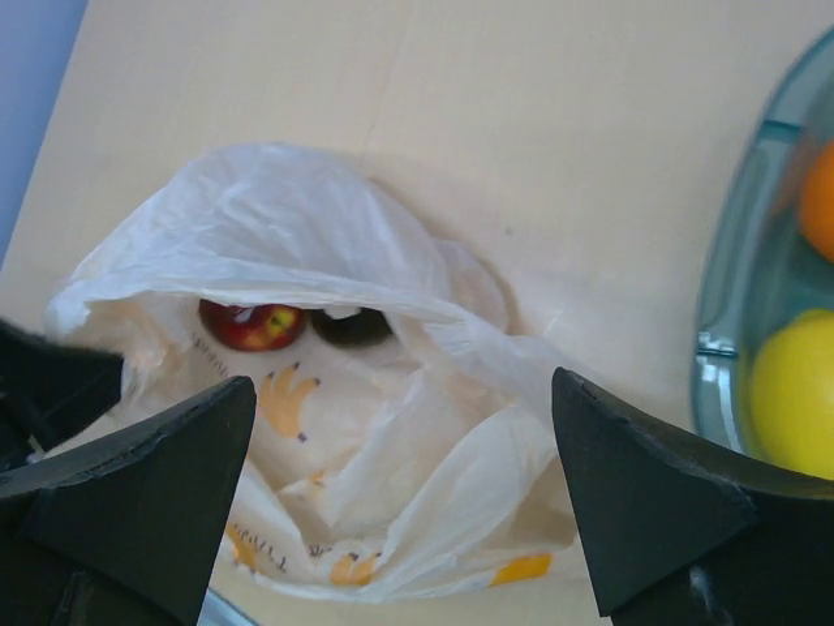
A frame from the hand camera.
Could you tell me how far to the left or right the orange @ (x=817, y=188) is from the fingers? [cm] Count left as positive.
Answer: -18.4
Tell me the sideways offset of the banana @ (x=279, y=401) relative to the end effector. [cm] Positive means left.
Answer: 9.9
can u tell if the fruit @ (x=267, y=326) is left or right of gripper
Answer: left
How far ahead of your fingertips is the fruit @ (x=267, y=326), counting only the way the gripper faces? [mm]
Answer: 170
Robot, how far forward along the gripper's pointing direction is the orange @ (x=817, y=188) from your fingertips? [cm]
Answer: 10.3
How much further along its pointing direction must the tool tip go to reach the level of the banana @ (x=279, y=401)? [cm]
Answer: 13.3
